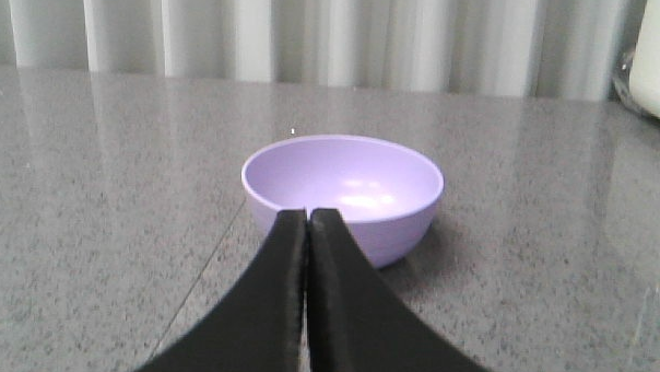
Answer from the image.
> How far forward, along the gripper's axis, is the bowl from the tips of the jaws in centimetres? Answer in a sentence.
The remaining forward travel before the fingers are even with the bowl is 25.6 cm.
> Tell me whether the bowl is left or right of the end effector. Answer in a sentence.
The bowl is positioned to the gripper's right.
